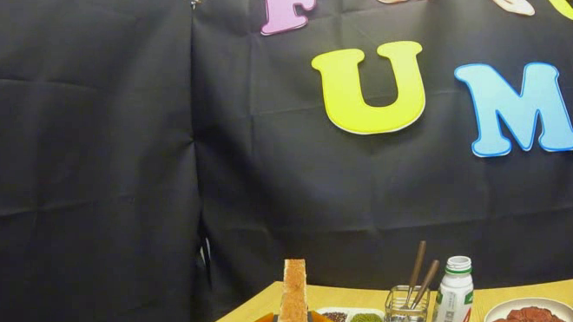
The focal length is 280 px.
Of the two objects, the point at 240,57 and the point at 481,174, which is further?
the point at 240,57

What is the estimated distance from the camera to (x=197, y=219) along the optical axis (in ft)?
2.979

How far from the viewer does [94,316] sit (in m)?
0.520

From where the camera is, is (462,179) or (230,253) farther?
(230,253)

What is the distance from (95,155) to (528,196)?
115.3 cm

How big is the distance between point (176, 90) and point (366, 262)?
0.873 meters

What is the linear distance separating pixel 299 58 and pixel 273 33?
17.3 cm

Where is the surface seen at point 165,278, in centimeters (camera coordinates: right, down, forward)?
(-38.1, 39.9, 74.8)

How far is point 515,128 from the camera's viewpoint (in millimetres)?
566

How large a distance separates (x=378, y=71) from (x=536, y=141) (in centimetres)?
49.3

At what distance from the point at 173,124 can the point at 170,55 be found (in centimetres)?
30.5

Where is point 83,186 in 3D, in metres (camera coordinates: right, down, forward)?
(-0.536, 0.051, 0.611)

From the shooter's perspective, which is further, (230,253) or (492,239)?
(230,253)

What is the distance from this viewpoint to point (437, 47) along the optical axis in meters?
0.674

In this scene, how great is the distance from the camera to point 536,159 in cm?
53.0

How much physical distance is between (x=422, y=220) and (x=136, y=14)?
3.923 ft

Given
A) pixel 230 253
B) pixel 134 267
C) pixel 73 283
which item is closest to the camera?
pixel 73 283

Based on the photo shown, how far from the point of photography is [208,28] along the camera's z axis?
1021mm

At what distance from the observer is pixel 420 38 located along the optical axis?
69.8 centimetres

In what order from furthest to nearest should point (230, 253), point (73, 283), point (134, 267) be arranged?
point (230, 253)
point (134, 267)
point (73, 283)

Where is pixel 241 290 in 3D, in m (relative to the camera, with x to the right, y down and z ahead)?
(-0.153, 0.484, 0.839)

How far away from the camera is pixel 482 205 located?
583 millimetres

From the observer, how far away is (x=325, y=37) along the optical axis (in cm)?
82.1
